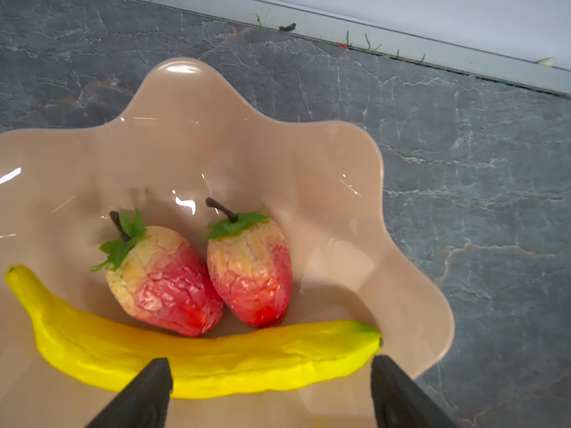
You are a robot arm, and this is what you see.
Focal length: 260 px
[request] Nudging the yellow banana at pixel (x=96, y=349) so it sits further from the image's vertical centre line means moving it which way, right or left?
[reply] Left.
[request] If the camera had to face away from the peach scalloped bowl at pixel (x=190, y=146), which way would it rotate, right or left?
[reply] Right.
